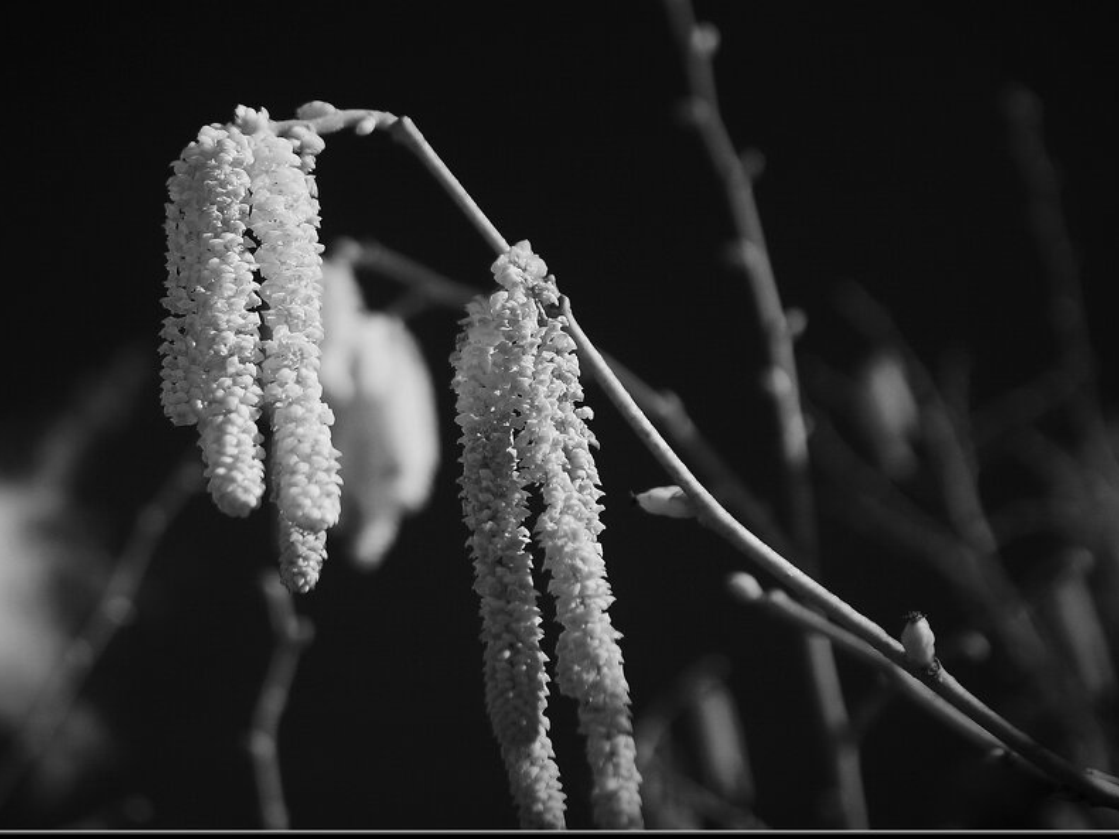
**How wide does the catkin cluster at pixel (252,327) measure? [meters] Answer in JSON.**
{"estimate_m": 0.016}

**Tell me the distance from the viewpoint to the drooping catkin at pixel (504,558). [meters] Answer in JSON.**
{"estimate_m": 0.145}

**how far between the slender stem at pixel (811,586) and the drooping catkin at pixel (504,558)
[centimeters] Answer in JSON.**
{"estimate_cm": 3.1}

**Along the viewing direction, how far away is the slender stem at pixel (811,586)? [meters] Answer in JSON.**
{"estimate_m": 0.143}

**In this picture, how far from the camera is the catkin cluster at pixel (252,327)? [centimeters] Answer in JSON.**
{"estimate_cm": 14.4}

